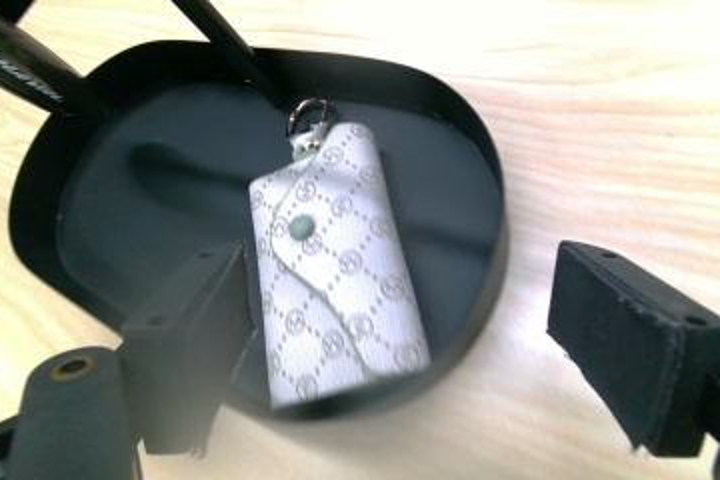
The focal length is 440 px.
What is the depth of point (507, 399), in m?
0.15
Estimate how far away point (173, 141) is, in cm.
26.6
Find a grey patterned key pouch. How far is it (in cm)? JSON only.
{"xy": [345, 341], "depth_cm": 15.4}
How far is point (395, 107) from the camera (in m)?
0.21
